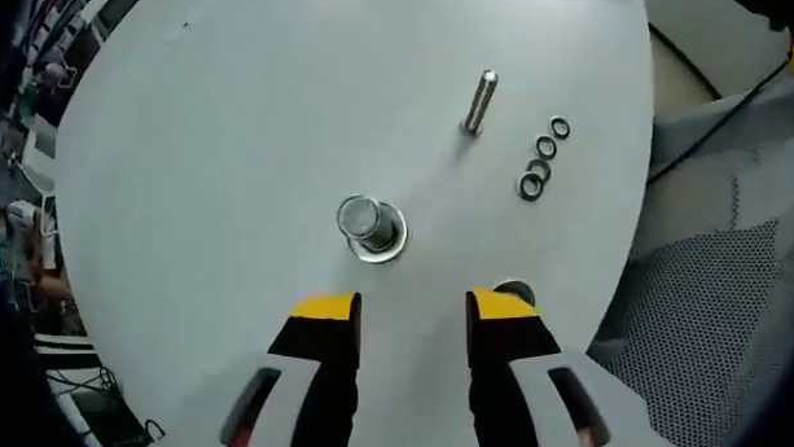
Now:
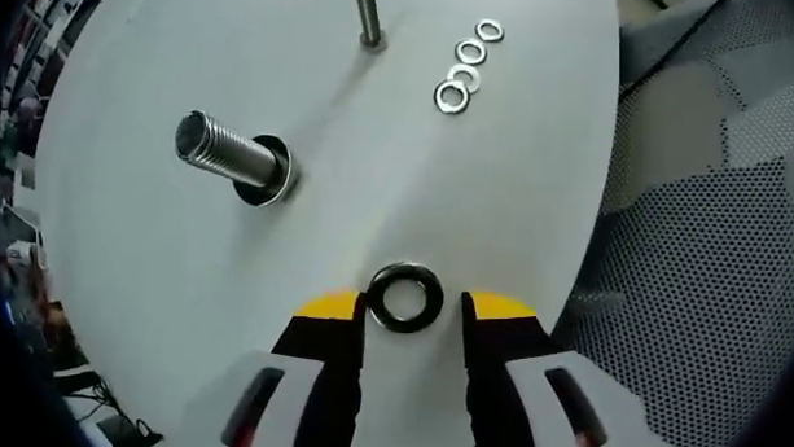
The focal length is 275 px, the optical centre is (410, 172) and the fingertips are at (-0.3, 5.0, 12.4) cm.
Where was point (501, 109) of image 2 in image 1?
[567, 197]
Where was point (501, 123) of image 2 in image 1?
[564, 209]
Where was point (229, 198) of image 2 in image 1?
[336, 245]
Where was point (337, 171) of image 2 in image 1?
[441, 239]
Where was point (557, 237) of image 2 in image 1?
[592, 294]
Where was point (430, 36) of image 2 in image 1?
[514, 128]
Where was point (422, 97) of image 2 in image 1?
[509, 184]
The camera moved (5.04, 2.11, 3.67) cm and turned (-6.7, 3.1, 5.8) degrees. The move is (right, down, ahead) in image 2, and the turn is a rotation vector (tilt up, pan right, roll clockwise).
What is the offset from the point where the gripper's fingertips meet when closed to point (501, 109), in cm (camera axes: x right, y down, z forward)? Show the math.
Same point in image 1: (567, 197)
Lens distortion: too large to triangulate
Estimated depth ≈ 14.4 cm
Right of the camera ≈ 5.1 cm
Down from the camera ≈ -3.5 cm
Offset = (right, down, depth) - fingertips = (5.1, -3.5, 14.4) - (-0.3, 5.0, 12.4) = (5.4, -8.5, 2.0) cm
Is that point where the fingertips would close? no
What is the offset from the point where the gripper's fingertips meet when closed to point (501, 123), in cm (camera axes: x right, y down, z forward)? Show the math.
Same point in image 1: (564, 209)
Lens distortion: too large to triangulate
Estimated depth ≈ 14.2 cm
Right of the camera ≈ 4.9 cm
Down from the camera ≈ -2.7 cm
Offset = (right, down, depth) - fingertips = (4.9, -2.7, 14.2) - (-0.3, 5.0, 12.4) = (5.2, -7.7, 1.8) cm
Is that point where the fingertips would close? no
